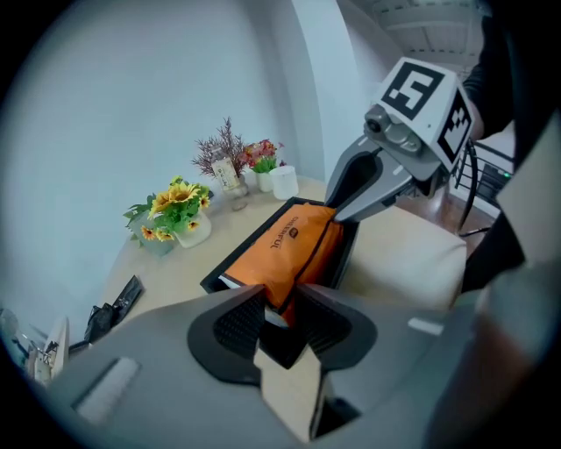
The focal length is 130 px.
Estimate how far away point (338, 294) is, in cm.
7.4
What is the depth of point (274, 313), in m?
0.10
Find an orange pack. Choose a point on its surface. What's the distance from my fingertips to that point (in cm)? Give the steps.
Where the fingertips would meet: pixel (289, 283), depth ~ 11.0 cm
Orange pack: pixel (293, 253), depth ~ 12.1 cm
Ahead = object depth - fingertip depth = 12.1 - 11.0 = 1.1 cm
Right of the fingertips ~ 0.4 cm
Down from the fingertips ~ -2.5 cm
Total distance = sqrt(ahead**2 + right**2 + down**2) = sqrt(1.1**2 + 0.4**2 + (-2.5)**2) = 2.8 cm
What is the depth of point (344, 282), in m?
0.19
